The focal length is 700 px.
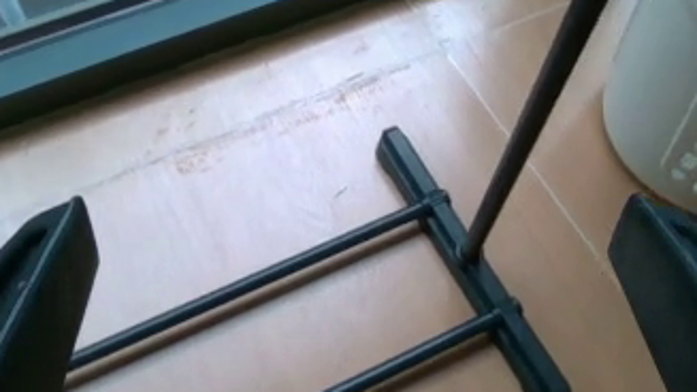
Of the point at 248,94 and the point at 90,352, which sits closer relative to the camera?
the point at 90,352

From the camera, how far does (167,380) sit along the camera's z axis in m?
0.766

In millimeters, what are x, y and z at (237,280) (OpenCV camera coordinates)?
(-132, 99, 807)

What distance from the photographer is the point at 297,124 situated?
956mm

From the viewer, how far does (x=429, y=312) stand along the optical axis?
0.829m

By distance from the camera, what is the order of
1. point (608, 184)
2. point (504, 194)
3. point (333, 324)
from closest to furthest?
point (504, 194), point (333, 324), point (608, 184)

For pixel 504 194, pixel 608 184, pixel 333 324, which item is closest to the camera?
pixel 504 194

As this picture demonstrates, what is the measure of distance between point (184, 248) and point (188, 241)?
1.0 cm

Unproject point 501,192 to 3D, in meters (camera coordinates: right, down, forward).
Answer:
(0.148, -0.002, 0.691)

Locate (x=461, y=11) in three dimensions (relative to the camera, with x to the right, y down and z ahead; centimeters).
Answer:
(16.7, -27.6, 108.1)

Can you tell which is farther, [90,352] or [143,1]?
[143,1]

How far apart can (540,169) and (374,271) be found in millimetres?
272

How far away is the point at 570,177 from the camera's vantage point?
3.087ft

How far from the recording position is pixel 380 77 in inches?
39.62

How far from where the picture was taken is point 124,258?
83.7 cm

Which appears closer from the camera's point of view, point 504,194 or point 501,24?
point 504,194

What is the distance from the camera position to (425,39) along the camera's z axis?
104.9cm

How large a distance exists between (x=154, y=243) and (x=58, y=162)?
18.3 centimetres

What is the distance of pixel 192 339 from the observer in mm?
792

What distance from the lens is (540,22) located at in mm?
1080

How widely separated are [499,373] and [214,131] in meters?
0.483

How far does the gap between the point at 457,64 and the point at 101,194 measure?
52.9 cm

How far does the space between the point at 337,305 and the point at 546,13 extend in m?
0.573
